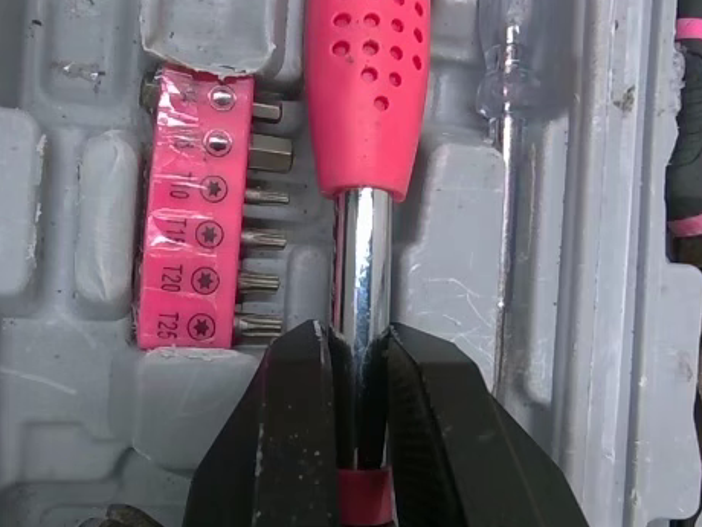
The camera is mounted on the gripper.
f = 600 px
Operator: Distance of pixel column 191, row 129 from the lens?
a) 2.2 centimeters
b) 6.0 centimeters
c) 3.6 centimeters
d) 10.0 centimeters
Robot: d
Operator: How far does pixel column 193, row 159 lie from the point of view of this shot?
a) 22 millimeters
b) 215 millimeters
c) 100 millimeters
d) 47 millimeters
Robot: c
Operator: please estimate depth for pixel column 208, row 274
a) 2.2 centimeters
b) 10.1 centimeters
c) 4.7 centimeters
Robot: b
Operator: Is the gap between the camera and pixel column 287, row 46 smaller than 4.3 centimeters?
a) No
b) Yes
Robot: a
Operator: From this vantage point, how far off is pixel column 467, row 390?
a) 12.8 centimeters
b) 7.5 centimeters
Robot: b
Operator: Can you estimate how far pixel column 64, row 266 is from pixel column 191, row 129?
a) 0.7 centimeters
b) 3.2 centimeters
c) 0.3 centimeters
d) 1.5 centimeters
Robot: b
